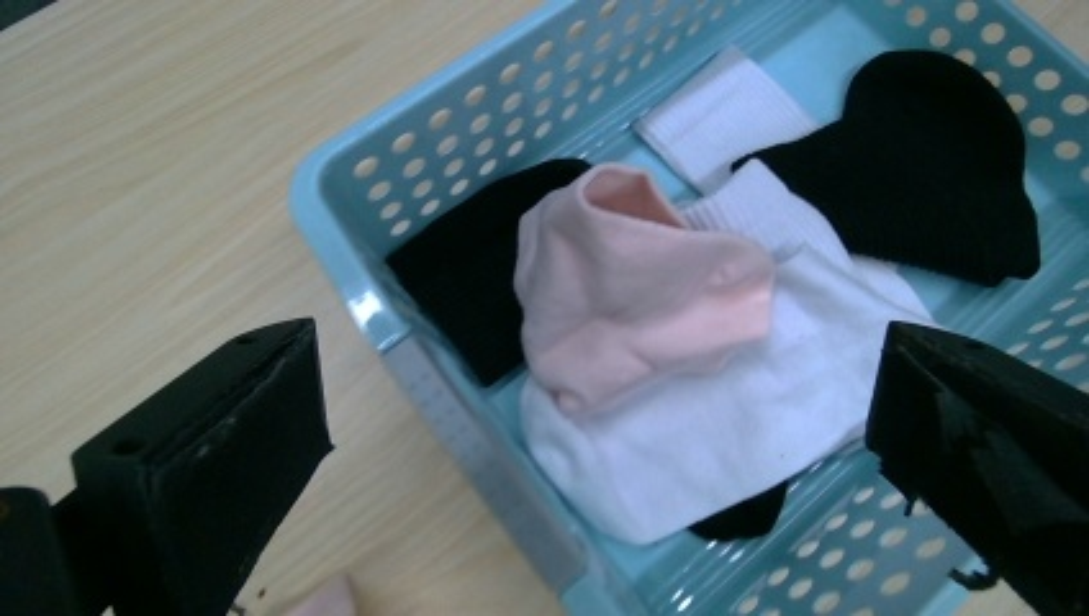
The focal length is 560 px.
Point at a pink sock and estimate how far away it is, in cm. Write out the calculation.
Location: (630, 291)
Edge pixels: (526, 314), (735, 236)
Span in the image = √((735 - 526)² + (314 - 236)²) = 223 px
Physical span ≈ 7.8 cm
Distance = focal length · physical span / span in the image = 560 · 7.8 / 223 = 19.6 cm
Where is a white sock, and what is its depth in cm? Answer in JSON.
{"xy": [717, 435], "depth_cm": 21.8}
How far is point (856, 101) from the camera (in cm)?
26.6
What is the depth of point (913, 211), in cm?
23.1
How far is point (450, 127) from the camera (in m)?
0.199
